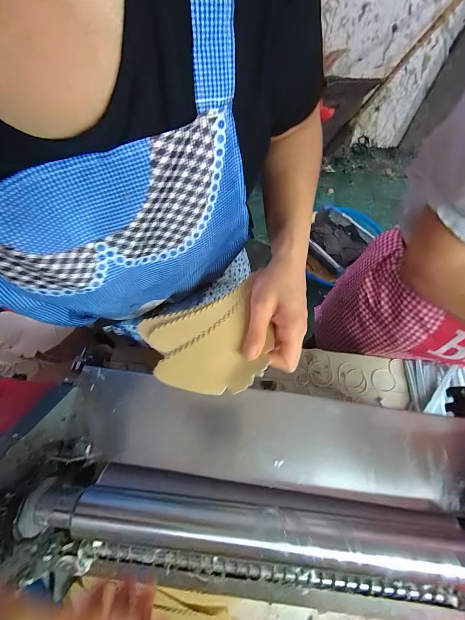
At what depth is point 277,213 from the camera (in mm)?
321

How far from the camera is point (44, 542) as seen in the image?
0.918 ft

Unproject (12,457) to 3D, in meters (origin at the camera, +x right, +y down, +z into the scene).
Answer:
(-0.197, 0.132, 0.234)

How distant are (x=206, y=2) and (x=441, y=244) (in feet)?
0.891

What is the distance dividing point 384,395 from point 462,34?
185.7cm

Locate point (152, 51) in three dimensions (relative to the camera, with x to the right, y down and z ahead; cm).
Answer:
(-4.5, -14.6, 14.8)

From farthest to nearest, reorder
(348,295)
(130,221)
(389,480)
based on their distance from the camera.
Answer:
(348,295)
(389,480)
(130,221)

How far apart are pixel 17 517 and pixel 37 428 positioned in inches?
2.86

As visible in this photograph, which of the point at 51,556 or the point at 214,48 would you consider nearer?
the point at 214,48

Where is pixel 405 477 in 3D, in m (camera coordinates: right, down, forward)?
(0.188, 0.182, 0.284)

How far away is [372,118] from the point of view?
65.92 inches

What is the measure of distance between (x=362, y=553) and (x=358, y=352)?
372mm

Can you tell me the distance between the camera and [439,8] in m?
1.187

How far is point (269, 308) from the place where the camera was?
0.895ft

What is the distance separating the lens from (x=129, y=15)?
0.135m

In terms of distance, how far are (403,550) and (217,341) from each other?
24.8 cm

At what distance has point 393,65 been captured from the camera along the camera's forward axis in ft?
4.443

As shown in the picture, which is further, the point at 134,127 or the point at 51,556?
the point at 51,556

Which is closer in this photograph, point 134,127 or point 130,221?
point 134,127

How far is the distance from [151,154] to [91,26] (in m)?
0.062

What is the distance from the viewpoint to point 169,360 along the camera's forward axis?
0.279 meters

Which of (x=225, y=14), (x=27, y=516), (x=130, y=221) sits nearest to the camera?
(x=225, y=14)

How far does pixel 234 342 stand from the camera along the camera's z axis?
282 mm
